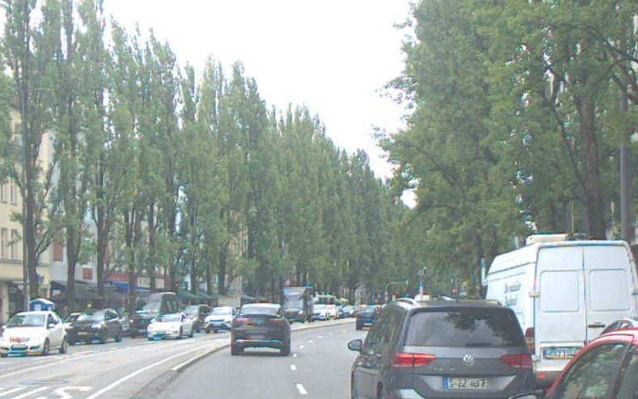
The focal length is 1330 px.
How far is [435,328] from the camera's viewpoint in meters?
14.8

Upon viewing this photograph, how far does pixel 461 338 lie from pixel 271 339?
27.1 metres

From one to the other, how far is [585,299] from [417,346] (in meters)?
6.71

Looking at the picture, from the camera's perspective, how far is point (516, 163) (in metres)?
36.9

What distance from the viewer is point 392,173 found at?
6267 cm

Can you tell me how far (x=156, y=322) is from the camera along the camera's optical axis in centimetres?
7327

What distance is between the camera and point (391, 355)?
49.1ft

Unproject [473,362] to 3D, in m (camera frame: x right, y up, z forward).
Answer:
(1.70, -1.71, 14.72)

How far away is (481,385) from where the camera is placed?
14792 mm

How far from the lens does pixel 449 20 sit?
47194 mm

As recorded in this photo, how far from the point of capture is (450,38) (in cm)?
4599

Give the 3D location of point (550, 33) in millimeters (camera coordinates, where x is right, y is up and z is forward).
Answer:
(5416, 3695, 32040)

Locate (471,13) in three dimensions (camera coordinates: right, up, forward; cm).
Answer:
(443, 517, 3976)

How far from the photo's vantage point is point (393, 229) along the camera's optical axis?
66.7 m
